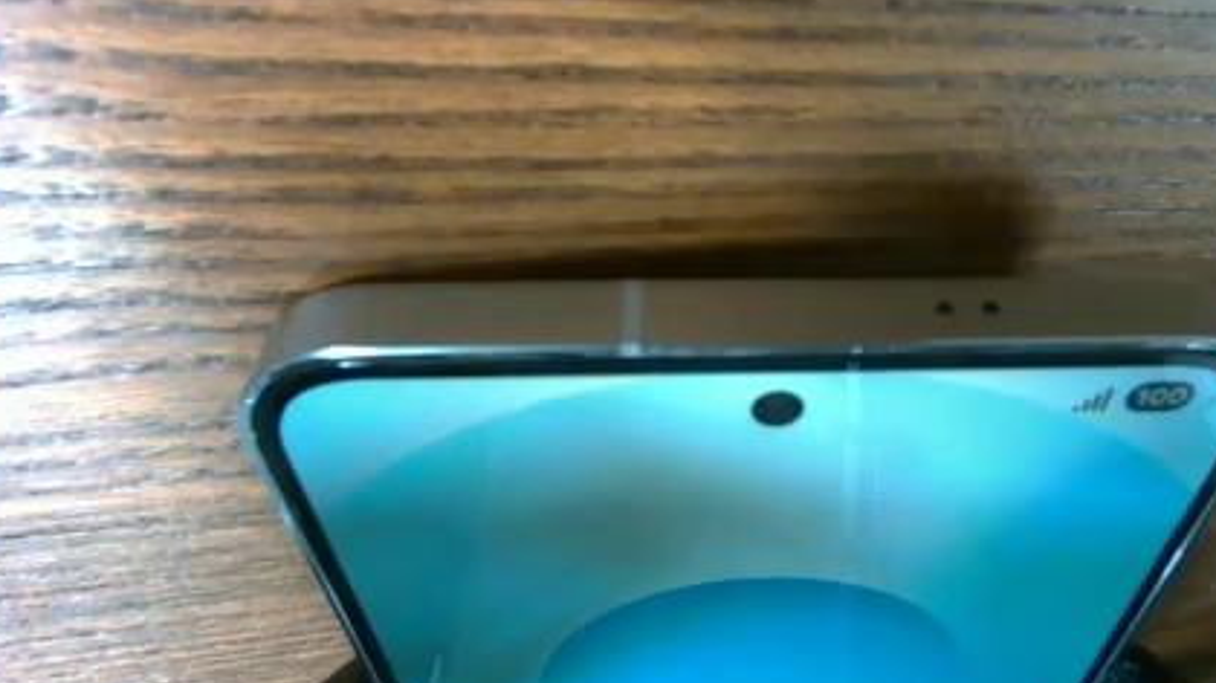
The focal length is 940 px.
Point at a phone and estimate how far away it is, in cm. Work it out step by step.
Location: (742, 533)
Edges: (322, 583), (1159, 583)
Span in pixels = 1159 - 322 = 837 px
Physical span ~ 6.8 cm
Depth = focal length * physical span / span in pixels = 940 * 6.8 / 837 = 7.6 cm
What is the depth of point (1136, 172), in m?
0.072
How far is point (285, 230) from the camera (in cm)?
5.9
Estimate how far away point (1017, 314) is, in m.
0.062
